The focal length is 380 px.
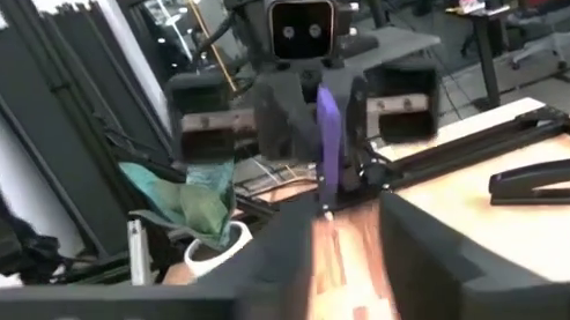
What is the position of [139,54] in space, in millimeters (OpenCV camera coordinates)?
(-1293, -943, 3397)

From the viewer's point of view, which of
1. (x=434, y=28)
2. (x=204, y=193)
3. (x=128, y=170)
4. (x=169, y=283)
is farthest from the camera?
(x=434, y=28)

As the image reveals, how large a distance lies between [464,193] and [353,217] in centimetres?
17.4

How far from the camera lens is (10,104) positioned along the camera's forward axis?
2.624 metres

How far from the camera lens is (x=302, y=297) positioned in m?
0.077

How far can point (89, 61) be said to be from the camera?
293.3cm

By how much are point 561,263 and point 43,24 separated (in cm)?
73.0

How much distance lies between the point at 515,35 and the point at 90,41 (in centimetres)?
362.8

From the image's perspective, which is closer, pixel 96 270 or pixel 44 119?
pixel 96 270

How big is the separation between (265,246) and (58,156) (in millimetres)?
3095

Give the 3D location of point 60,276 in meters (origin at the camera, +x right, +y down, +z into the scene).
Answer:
(-0.420, 0.219, 0.745)

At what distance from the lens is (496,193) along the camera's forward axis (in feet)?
1.591

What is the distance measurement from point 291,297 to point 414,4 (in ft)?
11.939

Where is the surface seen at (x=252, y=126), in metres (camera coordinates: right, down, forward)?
(-0.020, -0.022, 0.246)

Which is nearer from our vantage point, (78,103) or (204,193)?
(204,193)

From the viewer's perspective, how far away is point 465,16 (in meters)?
2.161

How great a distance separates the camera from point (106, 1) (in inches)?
128.11

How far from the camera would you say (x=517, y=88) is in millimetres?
2721

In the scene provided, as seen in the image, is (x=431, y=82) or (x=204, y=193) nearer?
(x=431, y=82)

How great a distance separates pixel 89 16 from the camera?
298.7 centimetres

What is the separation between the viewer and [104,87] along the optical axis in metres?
3.003

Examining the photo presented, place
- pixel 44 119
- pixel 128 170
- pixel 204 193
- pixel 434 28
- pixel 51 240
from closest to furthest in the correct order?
pixel 204 193, pixel 128 170, pixel 51 240, pixel 44 119, pixel 434 28

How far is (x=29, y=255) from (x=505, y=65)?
3666 millimetres
